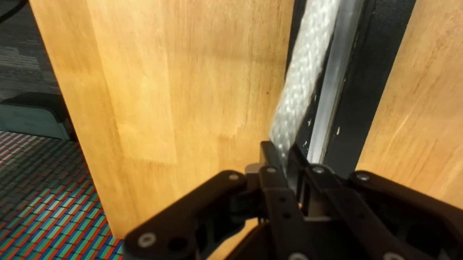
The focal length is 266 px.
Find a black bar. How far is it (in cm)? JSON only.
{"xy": [372, 69], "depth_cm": 17.4}
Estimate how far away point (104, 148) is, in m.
0.36
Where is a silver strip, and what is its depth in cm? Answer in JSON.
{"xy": [337, 75], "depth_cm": 18.3}
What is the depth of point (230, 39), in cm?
24.1
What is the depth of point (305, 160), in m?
0.14
